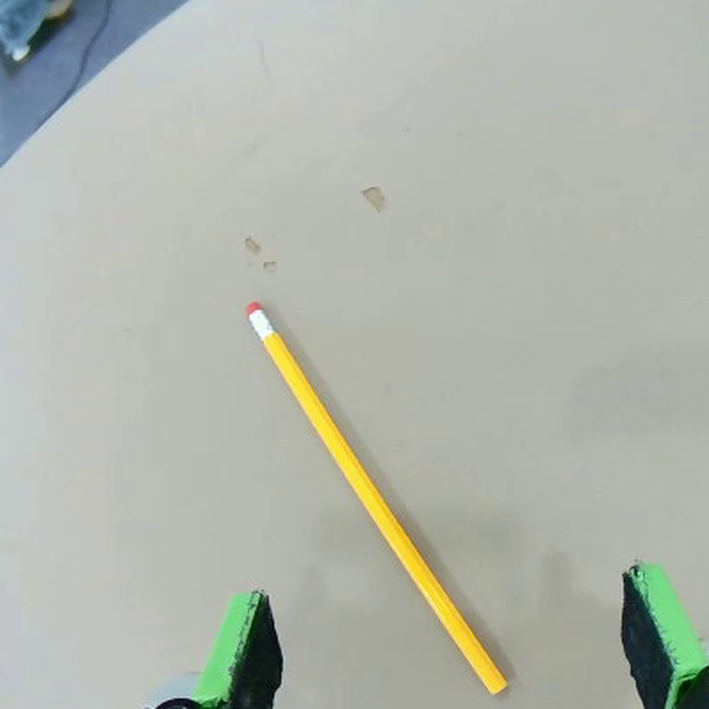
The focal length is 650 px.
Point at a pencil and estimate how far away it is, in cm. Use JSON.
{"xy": [371, 496], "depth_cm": 24.6}
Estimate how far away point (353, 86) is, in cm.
27.2
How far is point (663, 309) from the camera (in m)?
0.240
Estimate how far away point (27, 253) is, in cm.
29.3
